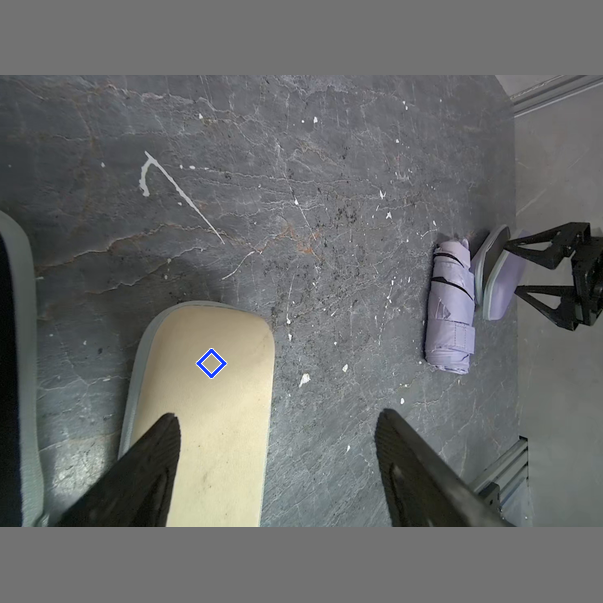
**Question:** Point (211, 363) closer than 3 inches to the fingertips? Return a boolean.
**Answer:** True

